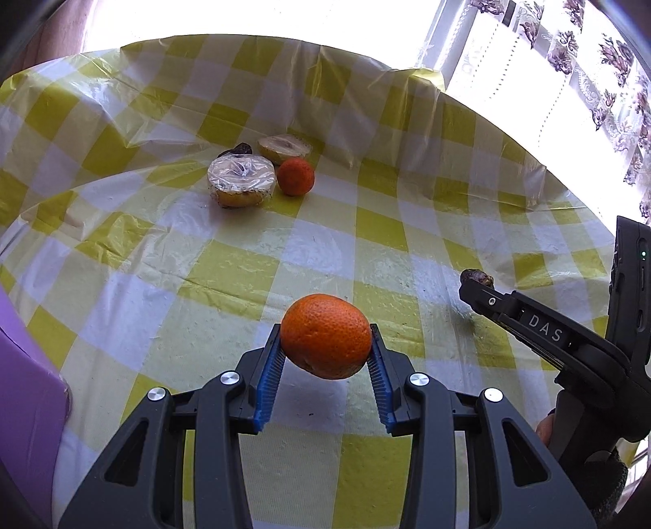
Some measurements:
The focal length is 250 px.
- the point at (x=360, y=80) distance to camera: 10 inches
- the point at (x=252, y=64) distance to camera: 9 inches
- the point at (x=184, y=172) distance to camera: 9 inches
